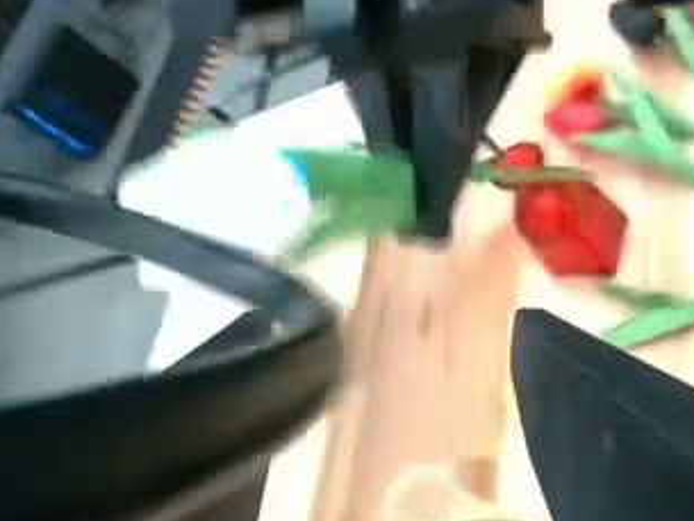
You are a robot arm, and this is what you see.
**Question:** Which is farther out, the spot at (53, 139) or the spot at (554, 381)?
1) the spot at (53, 139)
2) the spot at (554, 381)
**Answer:** 1

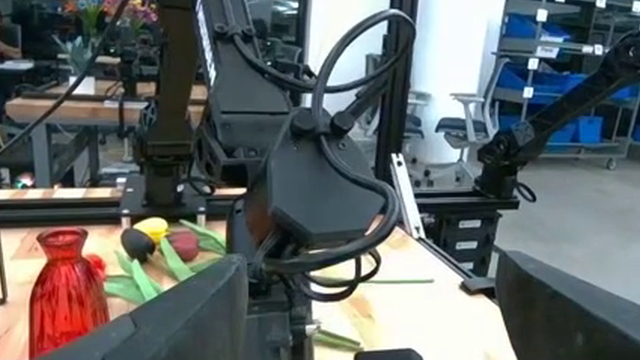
**Question:** Which is farther out, the spot at (496, 170) or the spot at (2, 11)?
1) the spot at (496, 170)
2) the spot at (2, 11)
**Answer:** 2

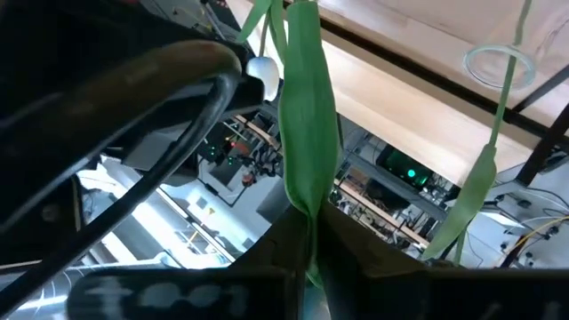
**Question:** Which is farther out, the spot at (521, 246) or the spot at (137, 16)?
1) the spot at (521, 246)
2) the spot at (137, 16)
**Answer:** 1

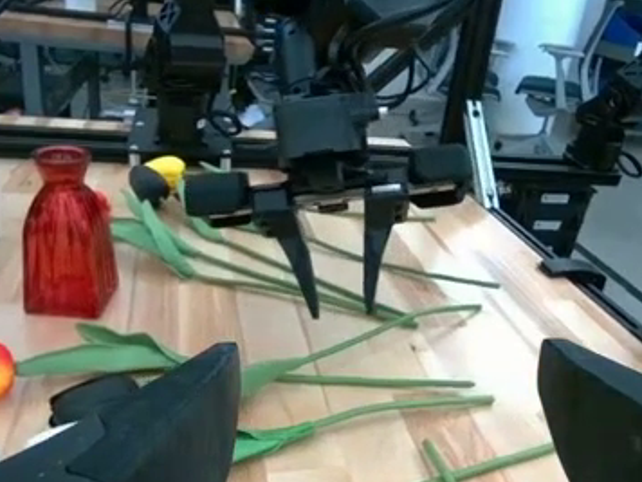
**Question:** Which is farther out, the spot at (559, 15) or the spot at (520, 412)?
1) the spot at (559, 15)
2) the spot at (520, 412)
**Answer:** 1

